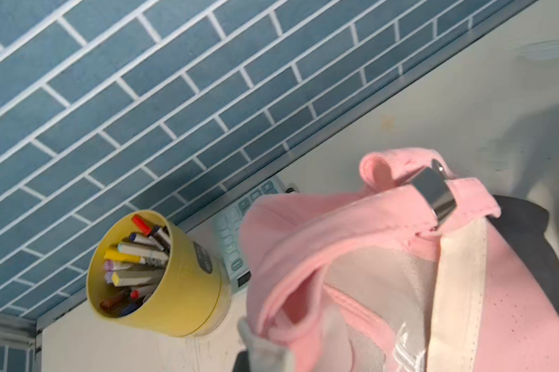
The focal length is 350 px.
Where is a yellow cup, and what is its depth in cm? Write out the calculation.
Position in the image: (186, 308)
Endpoints: (100, 242), (214, 327)
Span in pixels = sqrt((214 - 100)**2 + (327 - 242)**2) = 142 px
Real span ~ 17.2 cm
Depth = focal length * real span / span in pixels = 350 * 17.2 / 142 = 42.4 cm
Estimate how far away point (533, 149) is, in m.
0.426
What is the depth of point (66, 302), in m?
0.583
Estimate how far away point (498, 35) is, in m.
0.525
